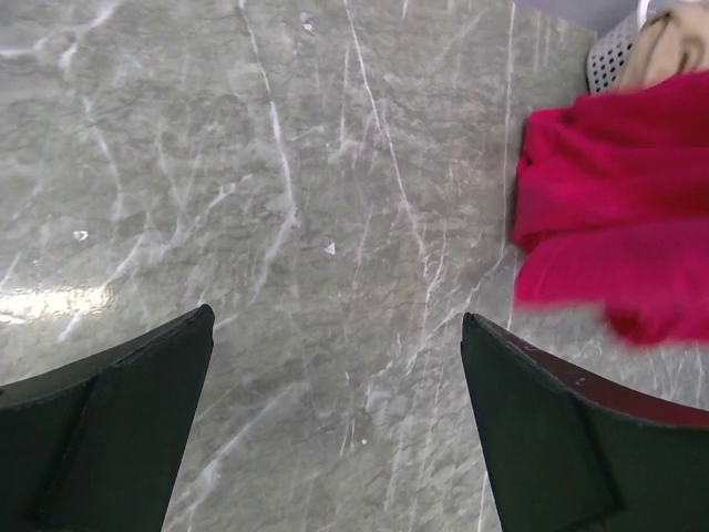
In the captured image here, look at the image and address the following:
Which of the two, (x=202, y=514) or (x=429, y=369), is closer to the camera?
(x=202, y=514)

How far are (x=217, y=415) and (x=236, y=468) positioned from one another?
0.04 m

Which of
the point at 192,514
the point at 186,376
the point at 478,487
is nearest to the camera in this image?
the point at 186,376

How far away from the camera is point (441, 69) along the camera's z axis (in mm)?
443

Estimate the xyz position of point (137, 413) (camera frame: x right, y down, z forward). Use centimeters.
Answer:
(-4.9, 3.3, 9.9)

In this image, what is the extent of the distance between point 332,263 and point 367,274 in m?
0.03

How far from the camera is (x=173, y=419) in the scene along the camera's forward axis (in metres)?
0.12

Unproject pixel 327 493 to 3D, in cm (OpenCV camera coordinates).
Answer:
(-2.0, 17.3, 33.2)

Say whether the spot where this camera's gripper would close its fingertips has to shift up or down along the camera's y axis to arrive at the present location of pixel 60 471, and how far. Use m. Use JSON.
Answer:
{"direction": "down", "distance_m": 0.017}

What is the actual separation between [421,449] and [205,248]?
0.25 meters

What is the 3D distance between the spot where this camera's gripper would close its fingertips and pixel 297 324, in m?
0.19

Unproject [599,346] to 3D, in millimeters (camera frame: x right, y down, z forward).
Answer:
(294, 92, 512)

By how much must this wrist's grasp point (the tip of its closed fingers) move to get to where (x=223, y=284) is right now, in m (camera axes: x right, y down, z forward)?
(-0.088, -0.006, 0.165)

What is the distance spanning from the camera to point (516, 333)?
44.9cm

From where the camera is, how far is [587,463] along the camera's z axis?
0.225 feet

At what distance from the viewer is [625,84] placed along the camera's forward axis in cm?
45.7

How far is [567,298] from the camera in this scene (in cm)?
33.5

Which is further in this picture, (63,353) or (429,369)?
(429,369)

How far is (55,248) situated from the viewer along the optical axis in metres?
0.27

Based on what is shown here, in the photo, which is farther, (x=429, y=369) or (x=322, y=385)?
(x=429, y=369)

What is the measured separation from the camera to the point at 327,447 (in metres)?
0.34

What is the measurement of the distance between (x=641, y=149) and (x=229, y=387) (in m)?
0.41

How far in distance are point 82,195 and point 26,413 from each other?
25.7cm

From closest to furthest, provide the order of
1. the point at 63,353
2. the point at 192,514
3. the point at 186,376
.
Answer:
the point at 186,376 → the point at 63,353 → the point at 192,514

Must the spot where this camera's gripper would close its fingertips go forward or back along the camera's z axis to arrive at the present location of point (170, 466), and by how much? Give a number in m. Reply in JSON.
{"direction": "back", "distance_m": 0.033}

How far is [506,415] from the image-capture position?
104 mm

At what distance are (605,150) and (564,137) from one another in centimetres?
4.4
